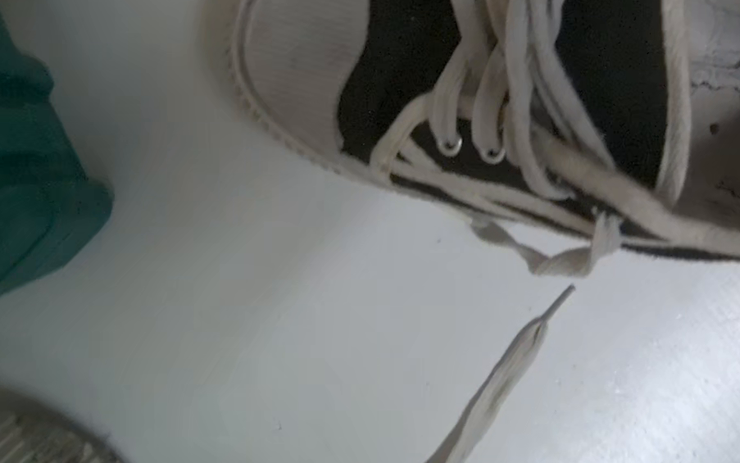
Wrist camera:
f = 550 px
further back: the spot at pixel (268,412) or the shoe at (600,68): The spot at pixel (268,412)
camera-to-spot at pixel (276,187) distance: 234mm
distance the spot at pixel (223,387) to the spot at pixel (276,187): 77mm
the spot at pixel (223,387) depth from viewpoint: 247mm
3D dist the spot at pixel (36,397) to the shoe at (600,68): 243mm
